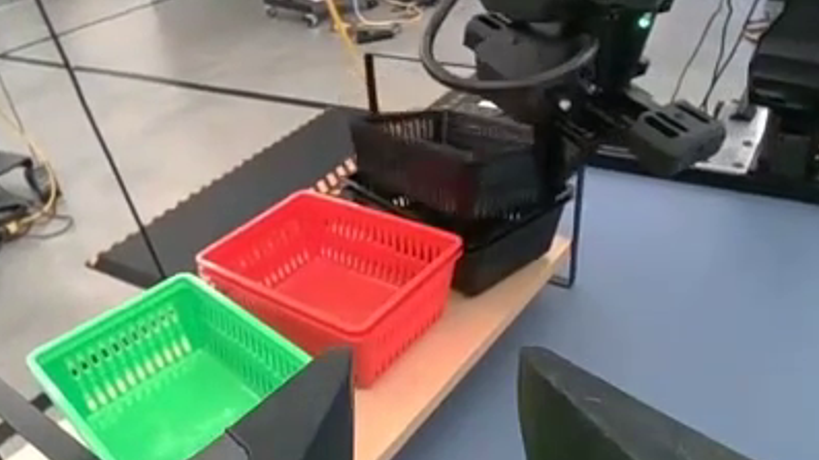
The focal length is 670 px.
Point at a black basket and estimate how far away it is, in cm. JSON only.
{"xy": [440, 157], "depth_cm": 44.8}
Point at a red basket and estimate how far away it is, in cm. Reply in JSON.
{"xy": [335, 269], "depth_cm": 52.1}
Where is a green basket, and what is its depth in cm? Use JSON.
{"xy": [174, 364], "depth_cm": 45.0}
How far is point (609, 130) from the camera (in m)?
0.399
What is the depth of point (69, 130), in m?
3.274
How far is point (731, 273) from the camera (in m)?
0.566
